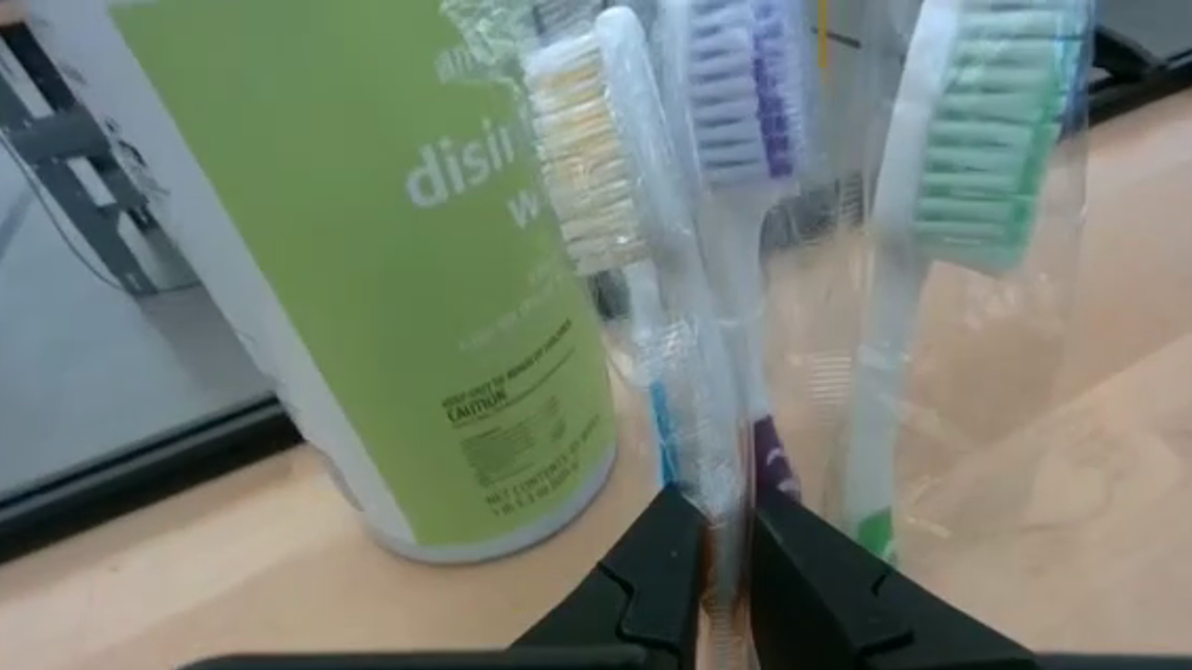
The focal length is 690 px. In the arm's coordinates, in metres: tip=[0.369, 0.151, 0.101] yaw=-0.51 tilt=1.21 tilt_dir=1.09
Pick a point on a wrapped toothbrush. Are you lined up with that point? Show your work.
Wrapped toothbrush: pixel (647, 275)
Where the gripper would land if it went straight down: (717, 506)
Offset right in the image: about -0.007 m
Offset up in the image: about 0.004 m
Image right, in the arm's axes = (cos(yaw), sin(yaw)) = (cos(-0.51), sin(-0.51)) = (0.873, -0.488)
Image up, in the arm's axes = (-sin(yaw), cos(yaw)) = (0.488, 0.873)
Move = offset right * image right + offset up * image up = -0.007 * (0.873, -0.488) + 0.004 * (0.488, 0.873) = (-0.004, 0.007) m
Target = tip + move = (0.369, 0.151) + (-0.004, 0.007) = (0.365, 0.158) m
Distance to move = sqrt((-0.004)^2 + 0.007^2) = 0.008 m
Lined up (within 0.02 m)? 0.008 < 0.02, so yes
